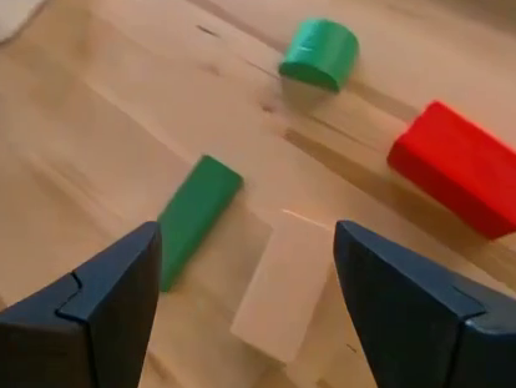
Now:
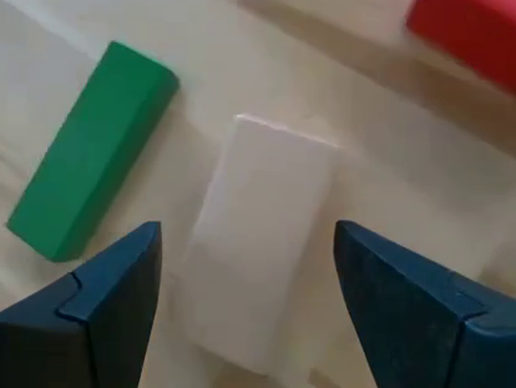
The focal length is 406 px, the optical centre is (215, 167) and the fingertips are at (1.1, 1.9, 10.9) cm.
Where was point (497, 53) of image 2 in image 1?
[438, 187]
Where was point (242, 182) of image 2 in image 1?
[285, 251]
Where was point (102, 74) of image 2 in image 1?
[199, 175]
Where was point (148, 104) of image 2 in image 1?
[224, 195]
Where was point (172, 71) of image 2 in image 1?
[241, 176]
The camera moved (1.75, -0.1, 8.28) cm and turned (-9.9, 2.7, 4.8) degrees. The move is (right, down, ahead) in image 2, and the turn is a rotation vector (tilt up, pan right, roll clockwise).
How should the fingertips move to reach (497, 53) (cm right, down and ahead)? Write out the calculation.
Match in image 1: (438, 187)
Lens distortion: small
Without the rotation = (438, 187) rotated by (9.9, -2.7, -4.8) degrees = (414, 99)
Shift in x = 414 - 497 = -83 px
Pixels from centre = 414 - 215 = 199 px
Depth = (focal length * move right - pixels from centre * move ahead) / shift = (406 * 1.75 - 199 * 8.28) / (-83) = (710.5 - 1647.72) / (-83) = -937.22 / (-83) = 11.3 cm
Right of the camera ~ 8.0 cm
Down from the camera ~ -3.2 cm
From the fingertips = (right, down, depth) - fingertips = (8.0, -3.2, 11.3) - (1.1, 1.9, 10.9) = (6.9, -5.1, 0.4) cm
Would the fingertips close on that exact spot? no
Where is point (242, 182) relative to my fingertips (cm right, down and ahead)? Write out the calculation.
Match in image 1: (285, 251)
Lens distortion: small
Without the rotation = (285, 251) rotated by (9.9, -2.7, -4.8) degrees = (268, 174)
Shift in x = 268 - 242 = 26 px
Pixels from centre = 268 - 215 = 53 px
Depth = (focal length * move right - pixels from centre * move ahead) / shift = (406 * 1.75 - 53 * 8.28) / 26 = (710.5 - 438.84) / 26 = 271.66 / 26 = 10.4 cm
Right of the camera = (x - centre x) * depth / focal length = (242 - 215) * 10.4 / 406 = 0.7 cm
Down from the camera = (y - centre y) * depth / focal length = (182 - 167) * 10.4 / 406 = 0.4 cm
From the fingertips = (right, down, depth) - fingertips = (0.7, 0.4, 10.4) - (1.1, 1.9, 10.9) = (-0.4, -1.5, -0.5) cm
Would the fingertips close on that exact spot? maybe
